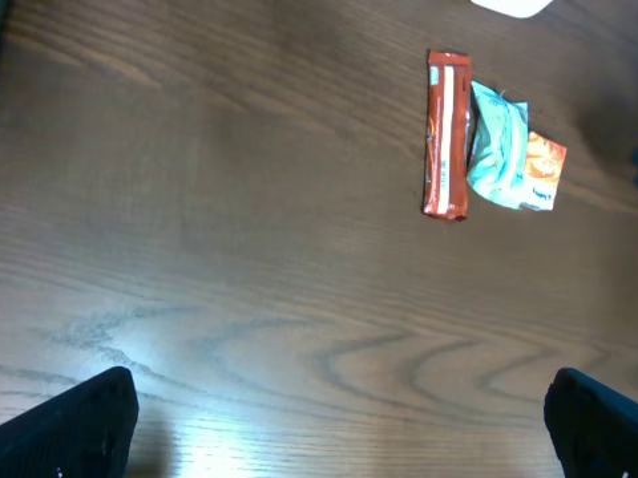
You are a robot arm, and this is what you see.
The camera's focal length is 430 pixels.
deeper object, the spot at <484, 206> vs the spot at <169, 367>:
the spot at <484, 206>
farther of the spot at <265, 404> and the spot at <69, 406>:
the spot at <265, 404>
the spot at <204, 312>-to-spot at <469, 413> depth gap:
0.078 meters
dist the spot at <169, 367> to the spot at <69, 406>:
0.325 meters
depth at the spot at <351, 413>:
0.429 meters
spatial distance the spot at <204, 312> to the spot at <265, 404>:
0.104 meters
